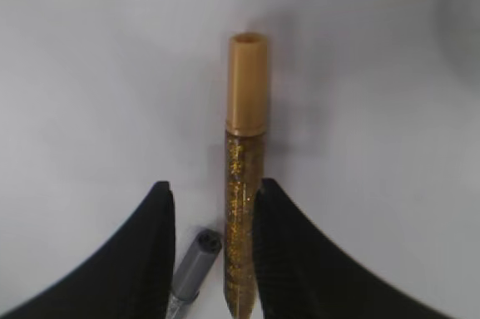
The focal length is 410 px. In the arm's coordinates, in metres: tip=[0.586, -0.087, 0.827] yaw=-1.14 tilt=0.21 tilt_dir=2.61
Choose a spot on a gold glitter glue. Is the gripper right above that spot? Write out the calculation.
Gold glitter glue: pixel (242, 173)
Spot straight below the gripper: (222, 143)
Error right in the picture ~ 0.008 m
Error up in the picture ~ -0.009 m
Picture right, in the arm's axes = (cos(yaw), sin(yaw)) = (cos(-1.14), sin(-1.14)) = (0.418, -0.909)
Picture up, in the arm's axes = (-sin(yaw), cos(yaw)) = (0.909, 0.418)
Move = error right * picture right + error up * picture up = 0.008 * (0.418, -0.909) + (-0.009) * (0.909, 0.418) = (-0.005, -0.011) m
New position = tip + move = (0.586, -0.087) + (-0.005, -0.011) = (0.581, -0.098) m
Length of the move = sqrt((-0.005)**2 + (-0.011)**2) = 0.012 m
Lined up (within 0.02 m)? 0.012 < 0.02, so yes
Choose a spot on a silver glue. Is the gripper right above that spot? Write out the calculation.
Silver glue: pixel (195, 259)
Spot straight below the gripper: (222, 143)
Error right in the picture ~ -0.010 m
Error up in the picture ~ -0.055 m
Picture right, in the arm's axes = (cos(yaw), sin(yaw)) = (cos(-1.14), sin(-1.14)) = (0.418, -0.909)
Picture up, in the arm's axes = (-sin(yaw), cos(yaw)) = (0.909, 0.418)
Move = error right * picture right + error up * picture up = -0.010 * (0.418, -0.909) + (-0.055) * (0.909, 0.418) = (-0.054, -0.014) m
New position = tip + move = (0.586, -0.087) + (-0.054, -0.014) = (0.532, -0.101) m
Length of the move = sqrt((-0.054)**2 + (-0.014)**2) = 0.056 m
Lined up (within 0.02 m)? 0.056 >= 0.02, so no
